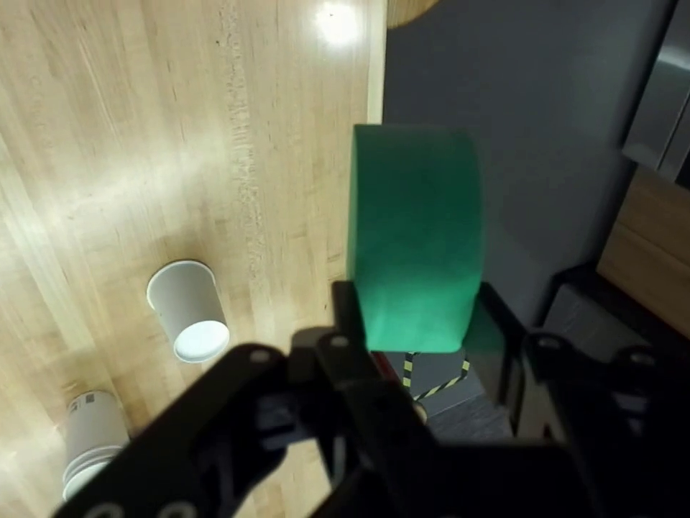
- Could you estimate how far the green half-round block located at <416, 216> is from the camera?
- 15.3 cm.
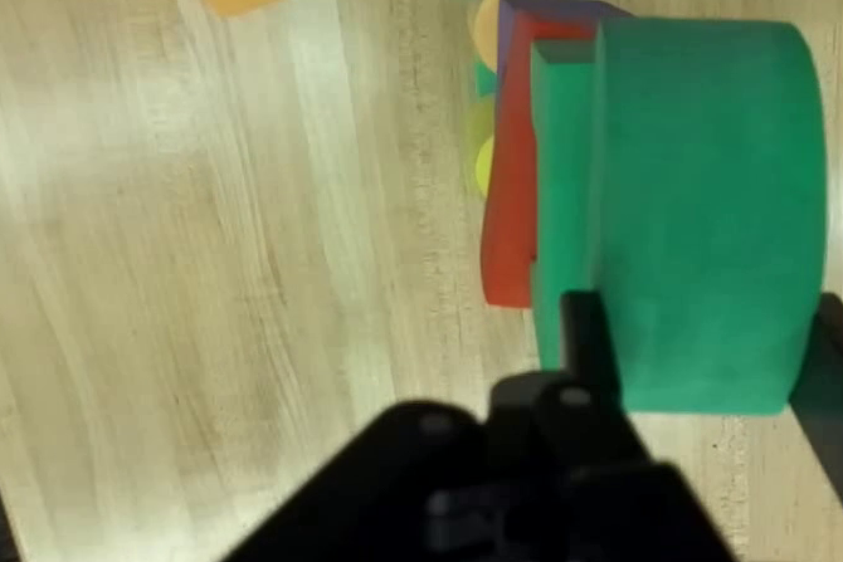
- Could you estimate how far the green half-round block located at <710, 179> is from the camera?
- 15.8 cm.
